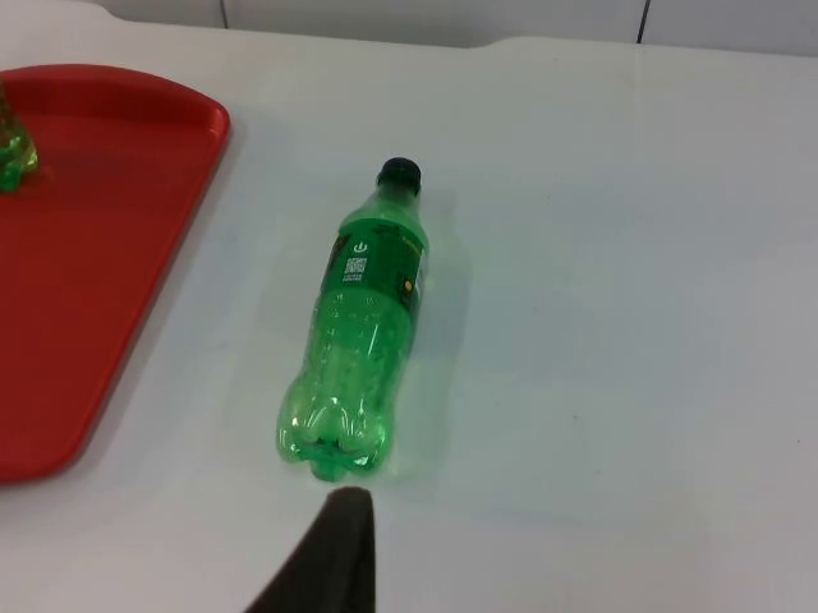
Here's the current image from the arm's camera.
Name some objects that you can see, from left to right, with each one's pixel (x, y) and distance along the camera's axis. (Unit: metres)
red tray: [88, 240]; 0.562 m
green plastic bottle: [336, 416]; 0.411 m

